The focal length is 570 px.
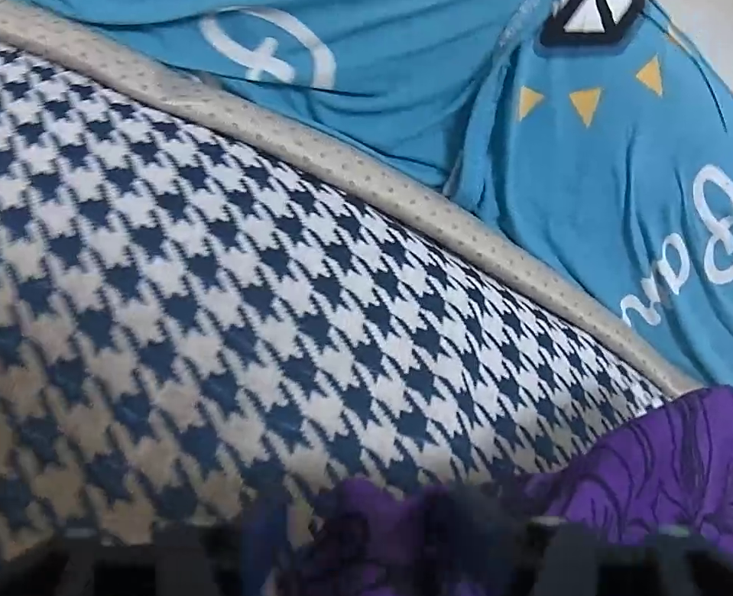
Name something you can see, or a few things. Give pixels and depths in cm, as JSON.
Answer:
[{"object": "houndstooth-woven bed", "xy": [58, 296], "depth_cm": 17.7}]

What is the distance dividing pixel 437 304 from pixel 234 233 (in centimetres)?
10.1

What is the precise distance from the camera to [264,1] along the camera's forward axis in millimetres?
259

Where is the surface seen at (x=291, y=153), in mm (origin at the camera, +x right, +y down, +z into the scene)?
(-38, -74, 279)

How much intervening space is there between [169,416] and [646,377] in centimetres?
31.5

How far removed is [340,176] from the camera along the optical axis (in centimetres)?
28.7

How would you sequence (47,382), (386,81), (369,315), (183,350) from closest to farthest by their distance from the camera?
1. (47,382)
2. (183,350)
3. (369,315)
4. (386,81)

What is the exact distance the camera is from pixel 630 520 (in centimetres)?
17.6

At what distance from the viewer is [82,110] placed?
23.0 centimetres

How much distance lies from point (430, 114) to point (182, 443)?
0.21m

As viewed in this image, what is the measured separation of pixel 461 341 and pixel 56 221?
0.18m

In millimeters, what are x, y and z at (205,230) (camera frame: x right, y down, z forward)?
(-66, -29, 227)

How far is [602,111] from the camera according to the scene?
290 millimetres

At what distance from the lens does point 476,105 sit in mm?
283

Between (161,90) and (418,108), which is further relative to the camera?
(418,108)

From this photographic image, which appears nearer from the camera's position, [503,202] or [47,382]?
[47,382]

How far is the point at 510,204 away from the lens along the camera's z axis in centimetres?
31.2

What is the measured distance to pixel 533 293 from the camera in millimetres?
320
